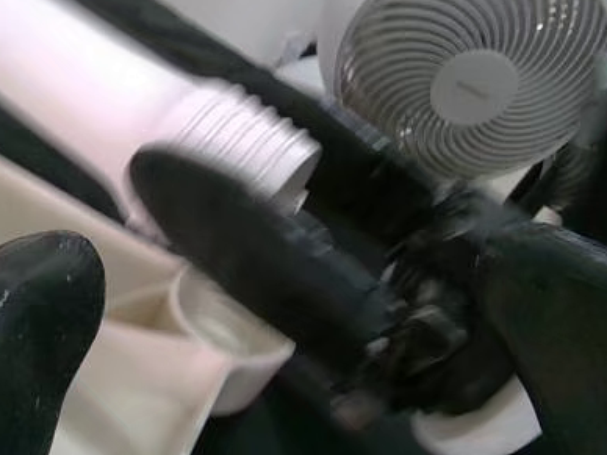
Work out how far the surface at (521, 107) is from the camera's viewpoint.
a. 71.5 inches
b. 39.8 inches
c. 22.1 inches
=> c. 22.1 inches
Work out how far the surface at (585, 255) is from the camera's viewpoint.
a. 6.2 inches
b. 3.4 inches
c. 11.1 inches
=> b. 3.4 inches
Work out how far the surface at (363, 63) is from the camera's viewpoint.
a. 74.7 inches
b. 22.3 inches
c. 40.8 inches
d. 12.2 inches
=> b. 22.3 inches
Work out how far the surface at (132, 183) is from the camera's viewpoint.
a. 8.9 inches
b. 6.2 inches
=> b. 6.2 inches
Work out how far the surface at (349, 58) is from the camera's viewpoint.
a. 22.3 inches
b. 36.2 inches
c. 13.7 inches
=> a. 22.3 inches
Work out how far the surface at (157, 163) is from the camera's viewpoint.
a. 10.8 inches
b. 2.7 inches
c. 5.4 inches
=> c. 5.4 inches
